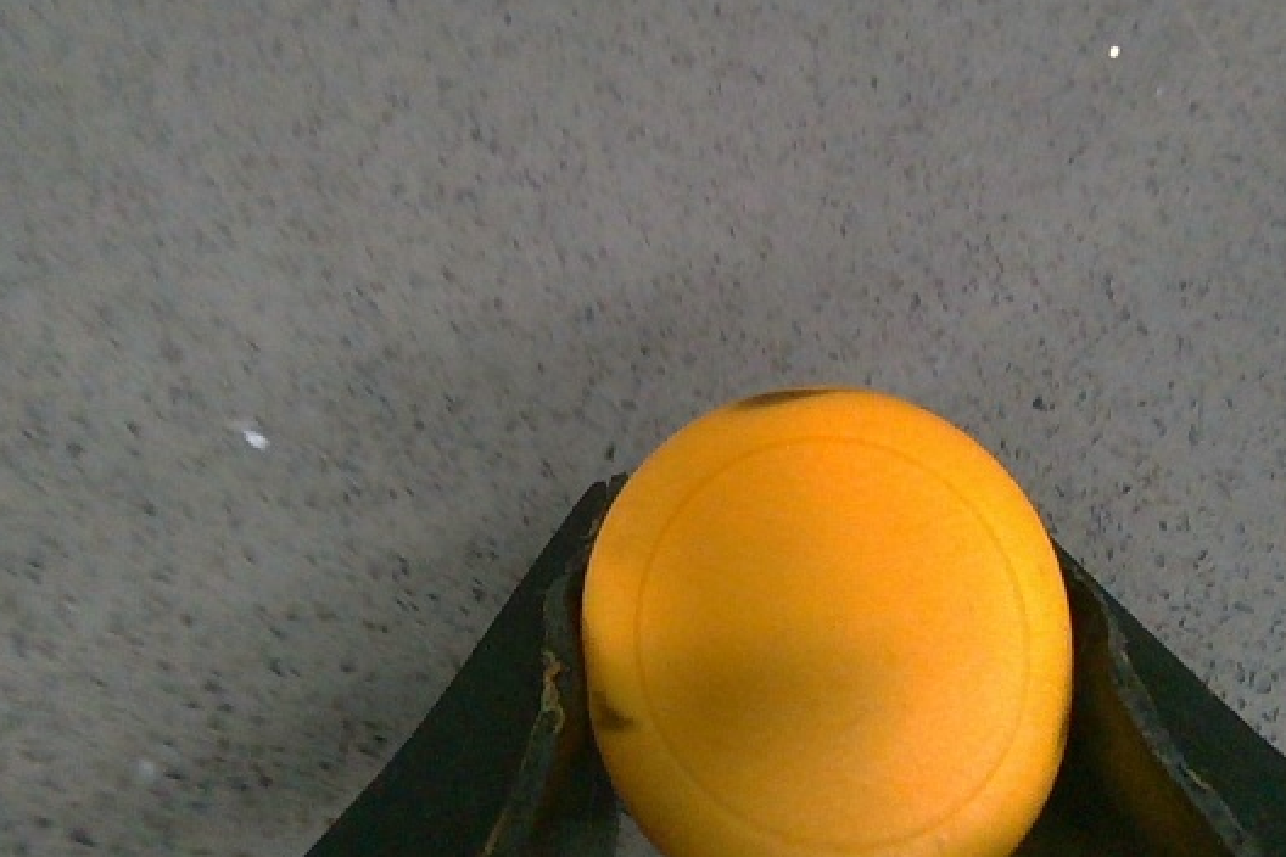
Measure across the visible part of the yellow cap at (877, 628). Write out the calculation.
Physical size ≈ 3.7 cm
Opposite edges: (583, 628), (1068, 628)
Size in pixels = 1068 − 583 = 485 px
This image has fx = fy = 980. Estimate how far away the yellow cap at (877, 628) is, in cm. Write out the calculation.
Distance from the camera = focal length × physical size / size in pixels = 980 × 3.7 / 485 = 7.5 cm
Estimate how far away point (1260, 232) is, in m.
0.257
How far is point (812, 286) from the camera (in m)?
0.227
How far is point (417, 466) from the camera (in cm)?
19.6
